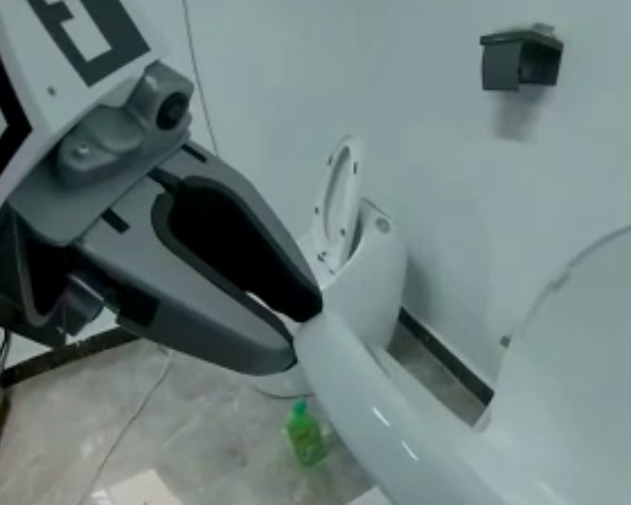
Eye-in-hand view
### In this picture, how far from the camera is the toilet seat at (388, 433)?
~4.2 inches

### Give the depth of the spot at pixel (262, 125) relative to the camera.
~66.3 inches

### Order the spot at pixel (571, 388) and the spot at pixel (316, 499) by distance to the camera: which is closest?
the spot at pixel (571, 388)

